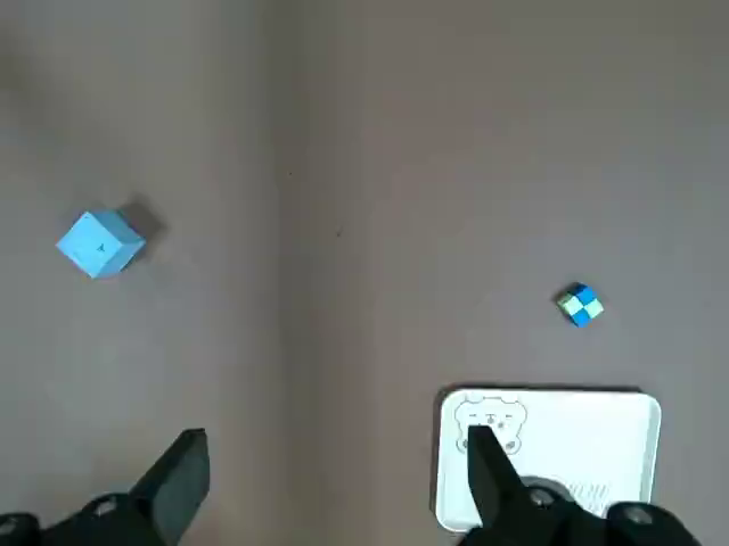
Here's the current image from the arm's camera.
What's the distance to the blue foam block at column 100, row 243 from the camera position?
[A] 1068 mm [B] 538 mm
B

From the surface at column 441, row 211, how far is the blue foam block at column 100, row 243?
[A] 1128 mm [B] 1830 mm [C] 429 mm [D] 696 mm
C

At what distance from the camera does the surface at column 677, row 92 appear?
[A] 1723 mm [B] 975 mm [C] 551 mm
C

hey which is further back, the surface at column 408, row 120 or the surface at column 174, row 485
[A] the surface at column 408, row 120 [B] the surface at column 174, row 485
A

